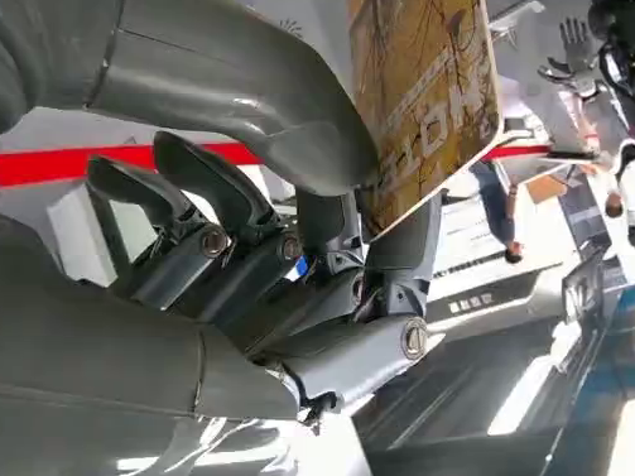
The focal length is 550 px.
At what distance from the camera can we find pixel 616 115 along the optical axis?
5.556ft

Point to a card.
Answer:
(421, 52)

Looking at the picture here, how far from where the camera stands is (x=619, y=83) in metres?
1.727

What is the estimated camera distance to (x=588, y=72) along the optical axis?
170.0 centimetres

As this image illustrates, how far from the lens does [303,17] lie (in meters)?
1.300

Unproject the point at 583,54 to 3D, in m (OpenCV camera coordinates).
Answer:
(0.890, -0.612, 1.714)

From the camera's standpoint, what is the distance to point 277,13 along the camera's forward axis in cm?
134.2

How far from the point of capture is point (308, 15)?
129.0cm

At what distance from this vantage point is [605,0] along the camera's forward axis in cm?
171.5

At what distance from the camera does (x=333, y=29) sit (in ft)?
4.277
